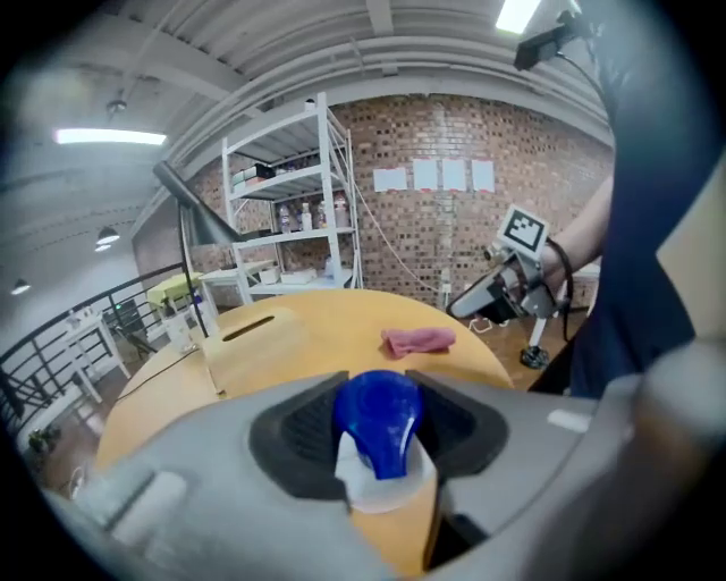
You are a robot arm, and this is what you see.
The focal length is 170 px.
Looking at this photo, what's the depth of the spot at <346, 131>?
1.23 m.

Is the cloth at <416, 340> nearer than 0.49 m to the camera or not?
Yep.

